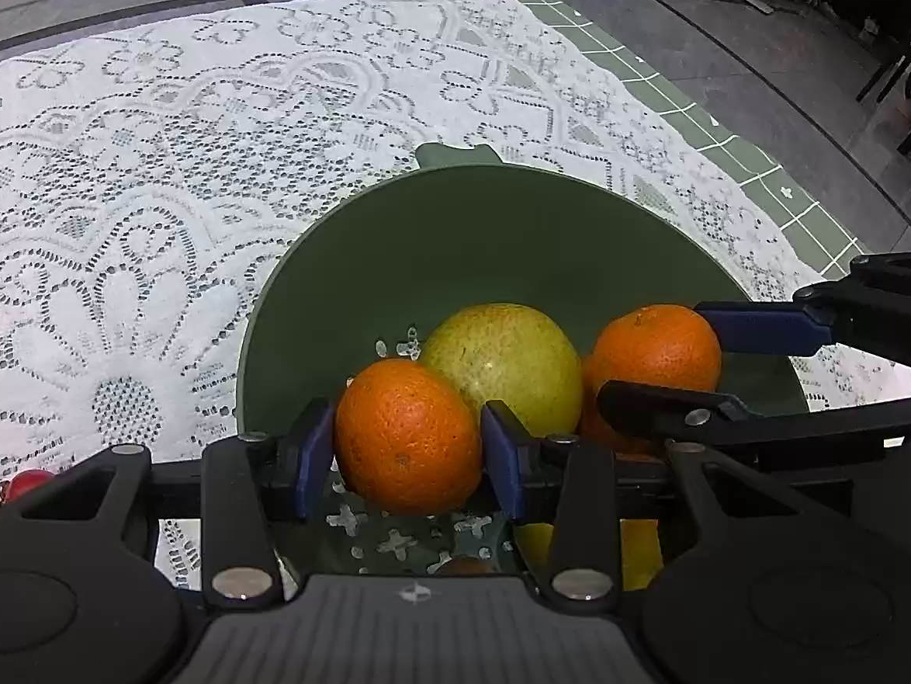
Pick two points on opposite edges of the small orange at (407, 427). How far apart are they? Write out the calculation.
Actual span ≈ 3.9 cm
Endpoints: (407, 359), (407, 514)
Span in pixels = 514 - 359 = 155 px
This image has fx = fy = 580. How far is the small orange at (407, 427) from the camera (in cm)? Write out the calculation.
Distance = focal length · actual span / span in pixels = 580 · 3.9 / 155 = 14.6 cm
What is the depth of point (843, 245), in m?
0.401
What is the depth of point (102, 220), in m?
0.266
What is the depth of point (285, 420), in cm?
16.3
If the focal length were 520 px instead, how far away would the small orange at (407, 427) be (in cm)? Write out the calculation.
Distance = focal length · actual span / span in pixels = 520 · 3.9 / 155 = 13.1 cm
